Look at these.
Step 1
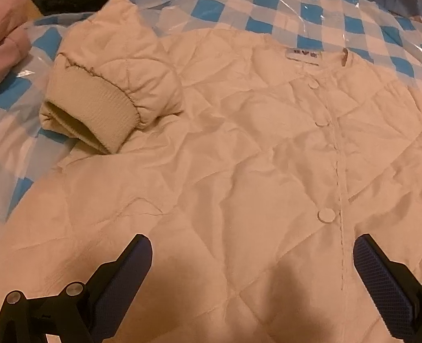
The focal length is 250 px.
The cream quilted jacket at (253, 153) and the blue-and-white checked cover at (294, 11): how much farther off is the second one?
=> 22.9 centimeters.
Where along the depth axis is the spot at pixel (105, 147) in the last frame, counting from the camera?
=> 21.5 centimeters.
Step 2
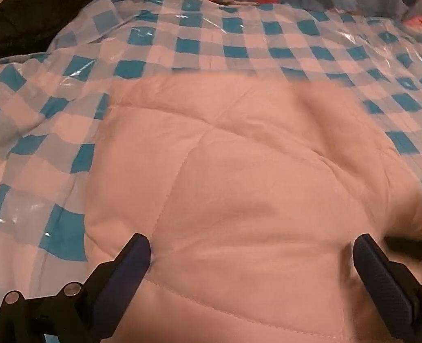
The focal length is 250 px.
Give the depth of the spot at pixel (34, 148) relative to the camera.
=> 26.4 centimeters.
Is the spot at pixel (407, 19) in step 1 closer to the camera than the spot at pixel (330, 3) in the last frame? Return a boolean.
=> True
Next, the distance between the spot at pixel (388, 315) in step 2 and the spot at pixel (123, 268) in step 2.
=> 10.1 centimeters.
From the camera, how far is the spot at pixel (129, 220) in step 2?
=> 13.1 centimeters.
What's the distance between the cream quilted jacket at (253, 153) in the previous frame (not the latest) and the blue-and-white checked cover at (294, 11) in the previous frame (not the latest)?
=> 43.7 centimeters.
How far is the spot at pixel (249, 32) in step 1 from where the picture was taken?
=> 39.2 centimeters.
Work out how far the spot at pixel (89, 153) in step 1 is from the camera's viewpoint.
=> 23.6 centimeters.
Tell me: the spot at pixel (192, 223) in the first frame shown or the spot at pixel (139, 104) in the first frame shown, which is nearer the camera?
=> The spot at pixel (192, 223) in the first frame shown.
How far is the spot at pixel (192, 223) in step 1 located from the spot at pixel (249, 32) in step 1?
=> 35.7 centimeters.
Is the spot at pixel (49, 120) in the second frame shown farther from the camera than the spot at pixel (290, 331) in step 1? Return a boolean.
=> True
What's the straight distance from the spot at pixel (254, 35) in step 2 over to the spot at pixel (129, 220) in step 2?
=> 59.3 centimeters.
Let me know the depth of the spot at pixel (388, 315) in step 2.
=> 6.2 centimeters.
